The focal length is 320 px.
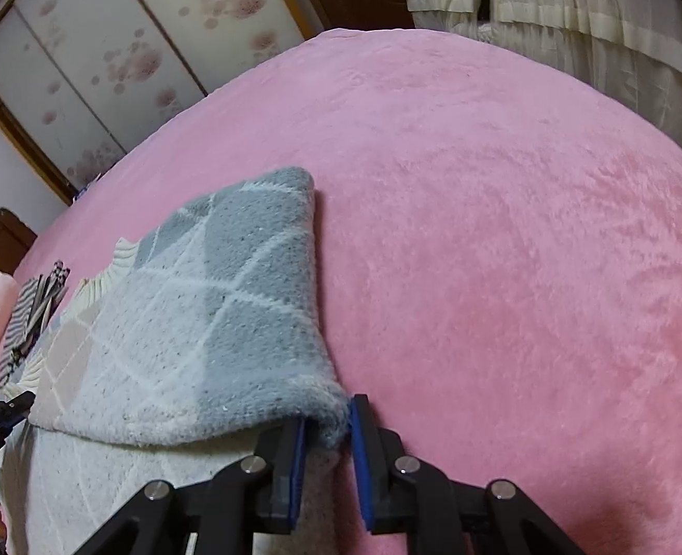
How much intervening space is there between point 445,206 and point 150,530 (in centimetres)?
17.3

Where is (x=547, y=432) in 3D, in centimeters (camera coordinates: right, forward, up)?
(6.9, 8.0, -4.8)

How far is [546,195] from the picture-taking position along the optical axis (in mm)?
138

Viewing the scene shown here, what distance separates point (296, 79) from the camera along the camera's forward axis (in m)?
0.491

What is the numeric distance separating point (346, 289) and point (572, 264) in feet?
0.345

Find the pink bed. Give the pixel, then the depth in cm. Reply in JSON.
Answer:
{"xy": [509, 222], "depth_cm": 13.6}

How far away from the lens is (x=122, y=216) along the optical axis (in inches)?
17.32

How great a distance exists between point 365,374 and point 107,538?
4.08 inches

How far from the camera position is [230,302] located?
146 mm

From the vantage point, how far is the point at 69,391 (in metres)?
0.176

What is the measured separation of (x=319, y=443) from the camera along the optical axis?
0.098 m

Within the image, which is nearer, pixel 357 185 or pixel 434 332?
pixel 434 332

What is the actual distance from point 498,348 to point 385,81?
1.053 ft

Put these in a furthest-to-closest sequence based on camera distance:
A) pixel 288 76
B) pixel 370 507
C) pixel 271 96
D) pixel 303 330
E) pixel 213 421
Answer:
pixel 288 76
pixel 271 96
pixel 303 330
pixel 213 421
pixel 370 507

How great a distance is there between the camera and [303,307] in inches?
5.30

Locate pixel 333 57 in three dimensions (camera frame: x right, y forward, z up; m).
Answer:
(-0.010, 0.523, 0.441)

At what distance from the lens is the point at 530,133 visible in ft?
0.570

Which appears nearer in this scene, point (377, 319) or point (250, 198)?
point (377, 319)
